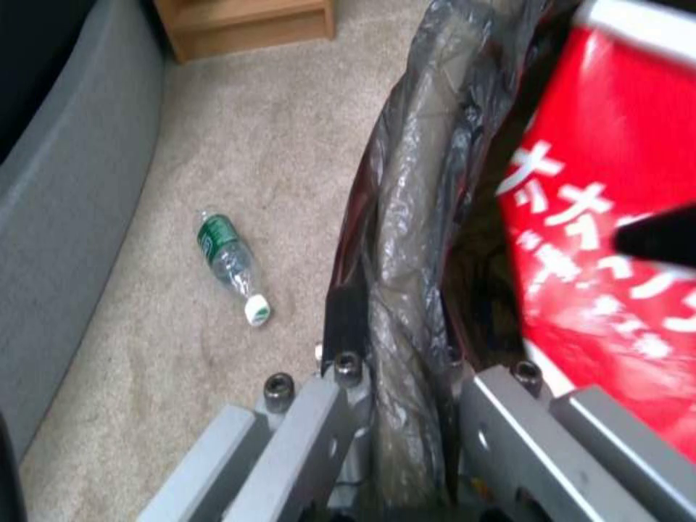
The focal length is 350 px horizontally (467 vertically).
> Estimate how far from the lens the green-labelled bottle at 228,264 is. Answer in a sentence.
The camera is separated from the green-labelled bottle at 228,264 by 55.0 cm.
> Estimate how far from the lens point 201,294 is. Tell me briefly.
The z-distance from the camera to point 201,294 is 59.5 cm.
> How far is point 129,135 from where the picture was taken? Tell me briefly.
The range from the camera to point 129,135 is 68.5 cm.
